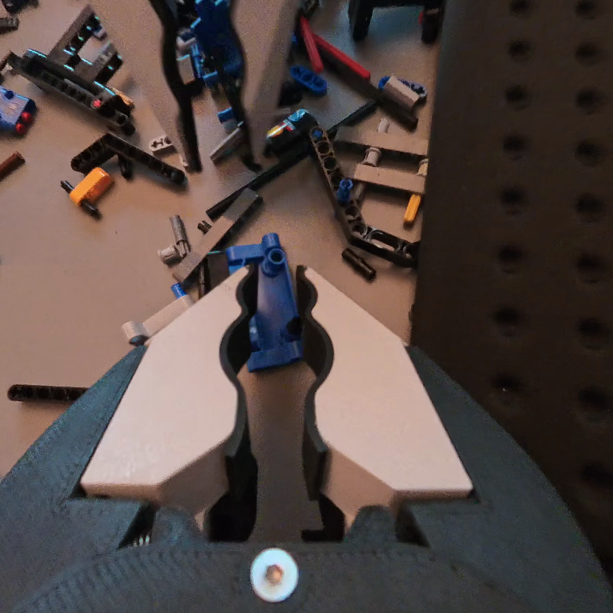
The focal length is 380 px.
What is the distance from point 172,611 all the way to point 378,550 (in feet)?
0.089

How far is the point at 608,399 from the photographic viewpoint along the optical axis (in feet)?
0.388

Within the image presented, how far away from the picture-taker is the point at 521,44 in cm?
15.6

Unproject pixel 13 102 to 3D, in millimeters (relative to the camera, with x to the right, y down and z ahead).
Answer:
(-175, -120, 213)

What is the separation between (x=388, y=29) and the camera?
19.8 cm

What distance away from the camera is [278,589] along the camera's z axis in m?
0.052

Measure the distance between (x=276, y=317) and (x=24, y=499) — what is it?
10.7cm

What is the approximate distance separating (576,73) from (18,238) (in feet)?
0.869

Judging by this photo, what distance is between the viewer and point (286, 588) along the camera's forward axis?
49mm

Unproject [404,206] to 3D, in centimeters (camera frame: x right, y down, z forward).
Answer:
(4.1, -4.3, 17.0)

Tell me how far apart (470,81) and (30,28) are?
282mm

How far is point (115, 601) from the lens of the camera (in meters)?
0.044

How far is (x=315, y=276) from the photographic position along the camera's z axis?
0.125 m

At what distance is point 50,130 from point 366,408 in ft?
0.814

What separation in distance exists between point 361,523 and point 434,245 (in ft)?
0.358

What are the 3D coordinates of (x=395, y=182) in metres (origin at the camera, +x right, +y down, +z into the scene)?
(0.036, -0.052, 0.165)

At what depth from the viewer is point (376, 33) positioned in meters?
0.198

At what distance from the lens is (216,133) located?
0.644 ft
